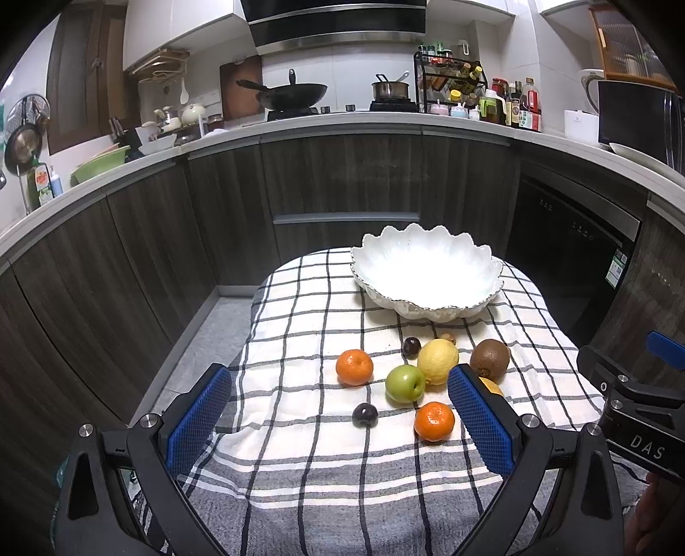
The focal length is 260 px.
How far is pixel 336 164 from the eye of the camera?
876mm

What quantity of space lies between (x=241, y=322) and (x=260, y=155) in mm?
736

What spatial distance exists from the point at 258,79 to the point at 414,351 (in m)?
1.564

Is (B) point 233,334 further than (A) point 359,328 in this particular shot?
Yes

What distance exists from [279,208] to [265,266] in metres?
0.296

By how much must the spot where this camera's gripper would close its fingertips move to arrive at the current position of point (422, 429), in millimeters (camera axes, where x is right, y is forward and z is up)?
(88, 110, -113)

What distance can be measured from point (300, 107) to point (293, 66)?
43.7 centimetres

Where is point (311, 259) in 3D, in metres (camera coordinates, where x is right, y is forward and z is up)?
(-0.064, 0.609, 0.070)

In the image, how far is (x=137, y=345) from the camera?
0.706m

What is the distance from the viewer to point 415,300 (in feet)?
1.487

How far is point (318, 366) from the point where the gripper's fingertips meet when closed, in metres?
0.238

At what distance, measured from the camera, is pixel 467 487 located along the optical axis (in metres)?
0.195

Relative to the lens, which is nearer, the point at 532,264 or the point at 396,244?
the point at 396,244

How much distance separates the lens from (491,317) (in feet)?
1.330

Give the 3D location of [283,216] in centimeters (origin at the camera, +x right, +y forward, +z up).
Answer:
(-22.5, 101.7, 29.8)

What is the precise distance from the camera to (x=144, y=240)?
0.742 meters

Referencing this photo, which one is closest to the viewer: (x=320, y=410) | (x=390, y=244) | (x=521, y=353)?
(x=320, y=410)

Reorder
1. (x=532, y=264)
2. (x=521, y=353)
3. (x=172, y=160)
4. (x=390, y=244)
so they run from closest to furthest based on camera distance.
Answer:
(x=521, y=353) < (x=390, y=244) < (x=532, y=264) < (x=172, y=160)

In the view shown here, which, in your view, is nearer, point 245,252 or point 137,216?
point 137,216

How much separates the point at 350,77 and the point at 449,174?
822mm

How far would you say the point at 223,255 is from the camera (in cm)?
115.3

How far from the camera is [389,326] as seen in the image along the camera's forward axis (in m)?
0.415

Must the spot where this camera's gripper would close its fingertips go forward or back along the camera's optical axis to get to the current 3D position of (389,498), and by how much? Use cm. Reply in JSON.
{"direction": "forward", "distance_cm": 6.9}

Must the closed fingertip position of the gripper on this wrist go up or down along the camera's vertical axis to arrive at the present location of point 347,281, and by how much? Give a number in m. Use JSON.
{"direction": "up", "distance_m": 0.052}

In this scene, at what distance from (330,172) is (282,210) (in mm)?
249

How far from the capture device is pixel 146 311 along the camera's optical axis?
764 mm

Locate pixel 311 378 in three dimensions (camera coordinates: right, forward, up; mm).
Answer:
(-38, 339, -119)
